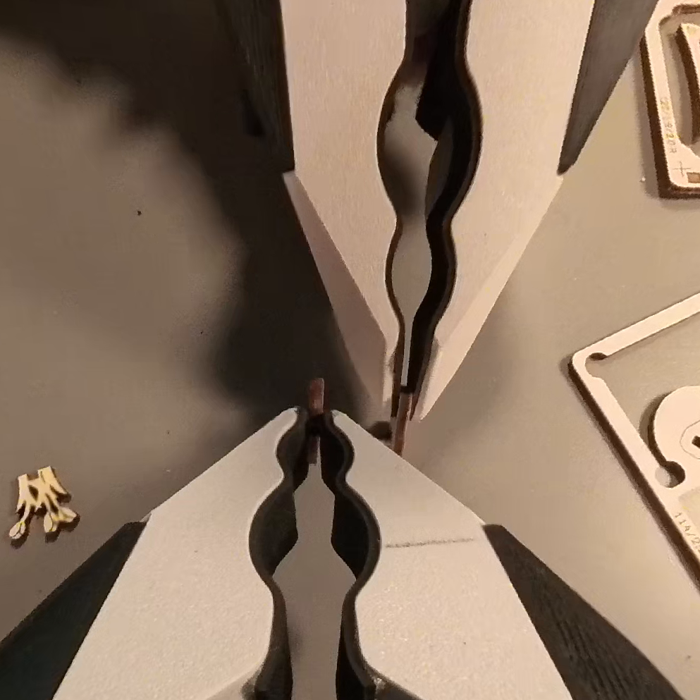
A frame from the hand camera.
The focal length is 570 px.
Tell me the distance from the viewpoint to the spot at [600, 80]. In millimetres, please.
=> about 135 millimetres
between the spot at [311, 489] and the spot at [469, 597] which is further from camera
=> the spot at [311, 489]
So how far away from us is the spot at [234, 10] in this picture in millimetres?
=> about 127 millimetres
